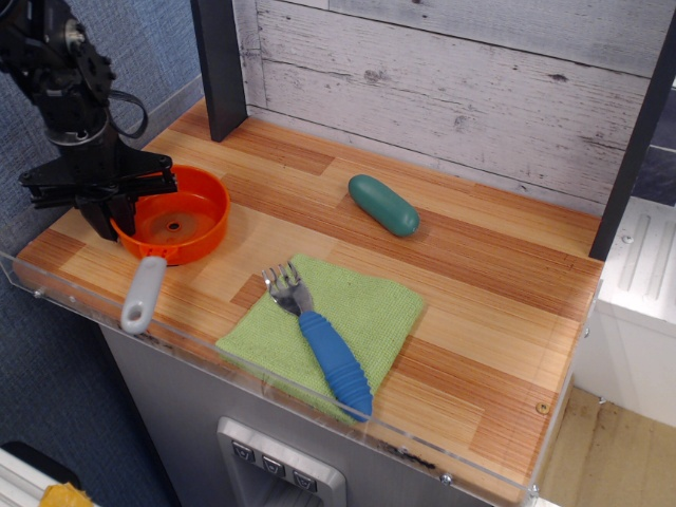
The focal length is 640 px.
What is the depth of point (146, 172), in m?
0.448
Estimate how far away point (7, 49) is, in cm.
32.0
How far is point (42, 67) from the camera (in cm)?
35.0
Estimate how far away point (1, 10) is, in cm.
27.9
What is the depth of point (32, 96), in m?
0.391
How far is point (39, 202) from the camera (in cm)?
45.7
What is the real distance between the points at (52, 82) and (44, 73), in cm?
1.1
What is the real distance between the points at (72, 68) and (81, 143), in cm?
5.3
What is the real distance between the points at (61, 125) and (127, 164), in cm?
6.0
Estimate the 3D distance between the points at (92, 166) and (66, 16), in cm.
10.9
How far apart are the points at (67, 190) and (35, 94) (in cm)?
9.6
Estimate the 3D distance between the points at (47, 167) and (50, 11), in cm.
14.6
